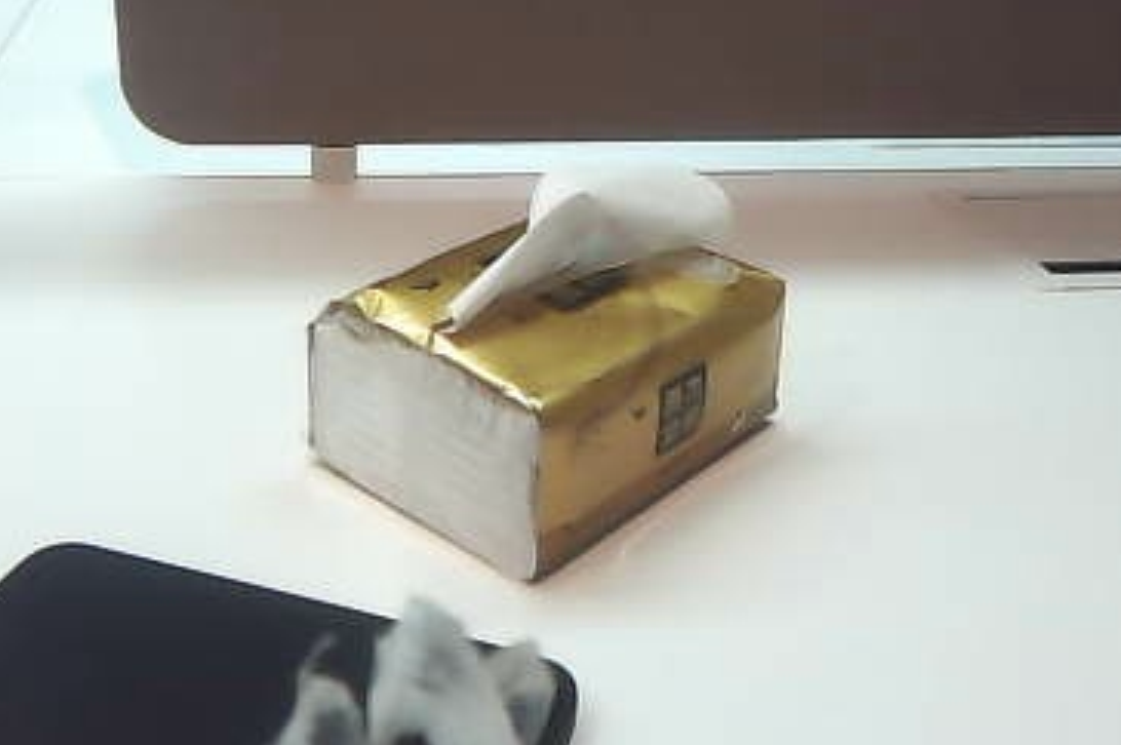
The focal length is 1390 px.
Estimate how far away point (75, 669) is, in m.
0.35
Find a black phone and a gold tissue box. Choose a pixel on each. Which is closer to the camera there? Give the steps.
Black phone: at (112, 688), depth ≈ 34.8 cm
Gold tissue box: at (522, 432), depth ≈ 39.4 cm
Comparison: 34.8 < 39.4
Closer to the camera: black phone
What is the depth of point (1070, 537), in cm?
44.4
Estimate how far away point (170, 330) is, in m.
0.55
